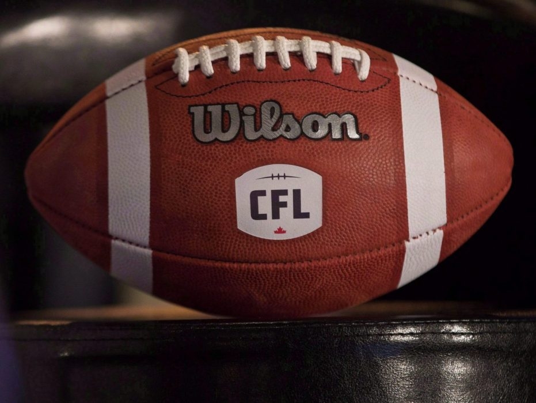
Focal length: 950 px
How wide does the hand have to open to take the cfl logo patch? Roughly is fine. My estimate is 5 centimetres.
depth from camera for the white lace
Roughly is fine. Approximately 54 centimetres.
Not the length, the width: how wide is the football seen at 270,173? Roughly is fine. Probably around 16 centimetres.
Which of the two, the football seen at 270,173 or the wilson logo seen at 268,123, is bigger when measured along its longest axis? The football, at its longest.
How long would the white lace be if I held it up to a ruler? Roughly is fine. It's 11 centimetres long.
